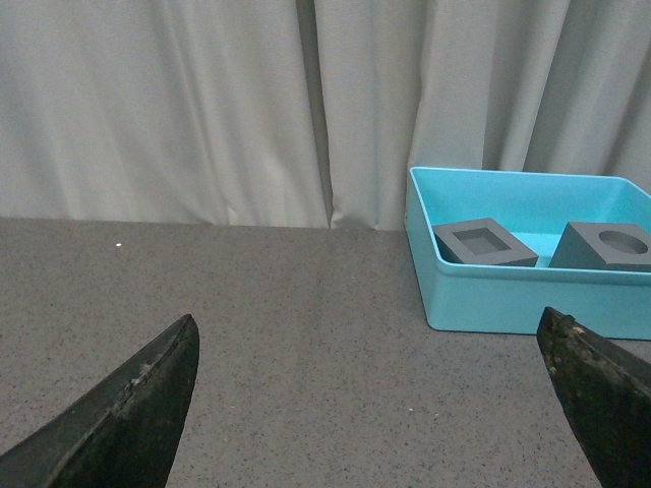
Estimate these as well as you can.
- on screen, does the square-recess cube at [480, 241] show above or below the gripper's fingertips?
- above
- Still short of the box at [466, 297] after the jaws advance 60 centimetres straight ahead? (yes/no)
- no
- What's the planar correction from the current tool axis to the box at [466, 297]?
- right: 13.8 centimetres, down: 18.8 centimetres
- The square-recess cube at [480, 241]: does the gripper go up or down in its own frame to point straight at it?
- down
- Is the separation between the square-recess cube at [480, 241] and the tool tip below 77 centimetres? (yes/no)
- yes
